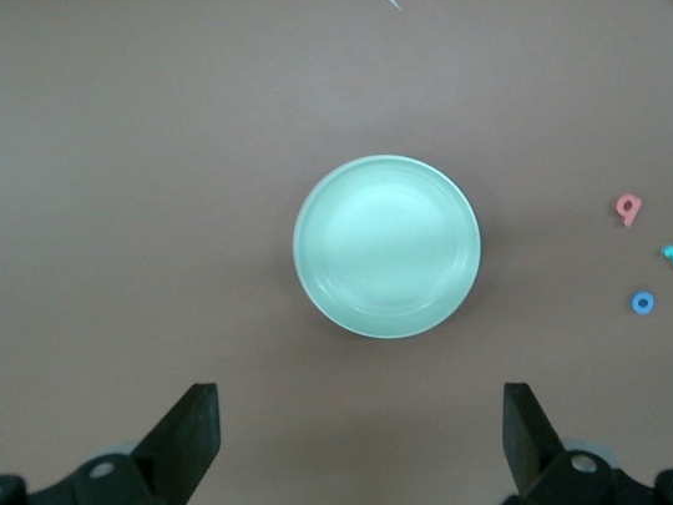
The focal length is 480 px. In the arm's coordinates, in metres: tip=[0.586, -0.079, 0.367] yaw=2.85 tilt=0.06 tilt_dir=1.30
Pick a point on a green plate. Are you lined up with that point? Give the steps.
Green plate: pixel (386, 236)
Where the gripper would land: (383, 218)
Error right in the picture ≈ 0.004 m
Error up in the picture ≈ -0.019 m
Picture right, in the arm's axes = (cos(yaw), sin(yaw)) = (cos(2.85), sin(2.85)) = (-0.958, 0.287)
Picture up, in the arm's axes = (-sin(yaw), cos(yaw)) = (-0.287, -0.958)
Move = error right · picture right + error up · picture up = 0.004 · (-0.958, 0.287) + (-0.019) · (-0.287, -0.958) = (0.002, 0.019) m
Target = tip + move = (0.586, -0.079) + (0.002, 0.019) = (0.588, -0.060) m
Length of the move = √(0.002² + 0.019²) = 0.019 m
Lined up (within 0.02 m)? 0.019 < 0.02, so yes
